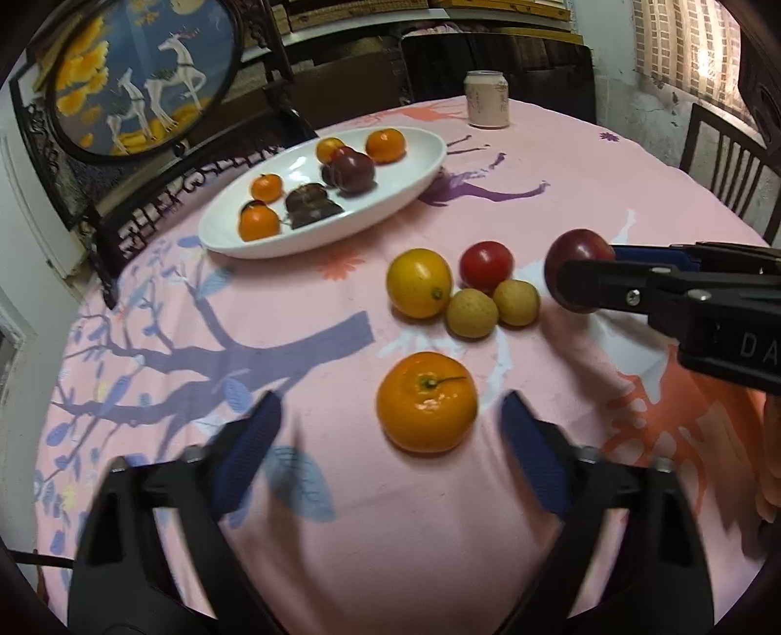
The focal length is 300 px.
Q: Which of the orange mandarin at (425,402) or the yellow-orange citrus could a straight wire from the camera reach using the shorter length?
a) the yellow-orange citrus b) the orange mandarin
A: b
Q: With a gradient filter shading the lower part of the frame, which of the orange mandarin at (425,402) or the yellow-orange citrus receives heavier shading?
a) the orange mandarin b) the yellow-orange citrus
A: a
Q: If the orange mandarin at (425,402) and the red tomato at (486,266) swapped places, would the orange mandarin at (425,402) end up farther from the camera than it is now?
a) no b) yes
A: b
